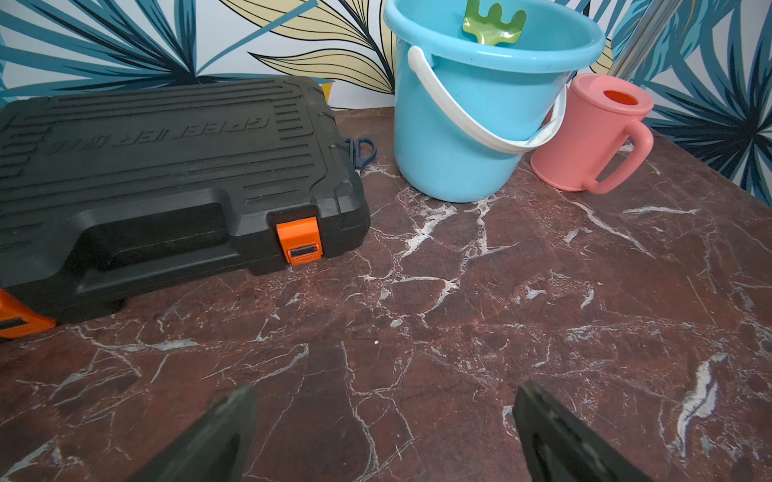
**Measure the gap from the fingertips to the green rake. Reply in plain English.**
The gap from the gripper tips to the green rake is around 16.5 in.

